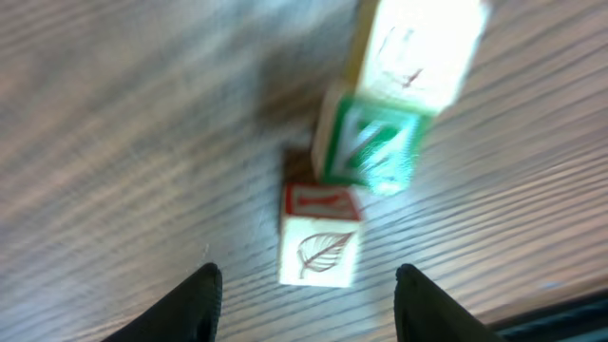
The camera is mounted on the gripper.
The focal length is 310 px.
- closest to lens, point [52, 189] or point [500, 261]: Point [52, 189]
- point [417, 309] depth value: 0.077 metres
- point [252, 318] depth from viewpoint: 0.166 metres
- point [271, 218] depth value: 0.144 metres
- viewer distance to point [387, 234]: 0.150 metres
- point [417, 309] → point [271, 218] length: 0.081 metres
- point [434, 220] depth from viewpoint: 0.148 metres
